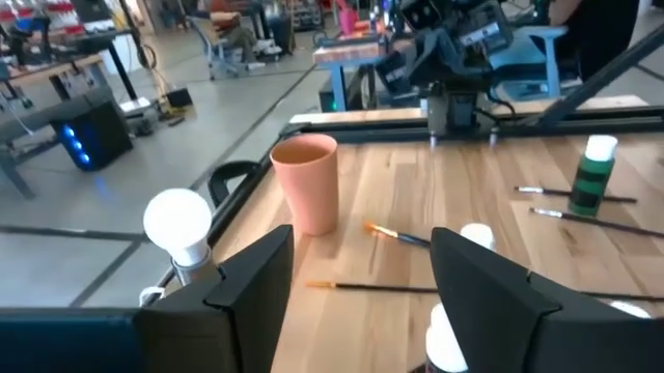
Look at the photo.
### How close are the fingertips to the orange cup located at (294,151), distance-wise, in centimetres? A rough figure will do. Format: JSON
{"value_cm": 36}

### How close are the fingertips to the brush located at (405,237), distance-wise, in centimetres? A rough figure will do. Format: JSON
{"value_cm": 34}

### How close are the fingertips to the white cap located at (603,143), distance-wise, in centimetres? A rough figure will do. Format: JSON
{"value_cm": 41}

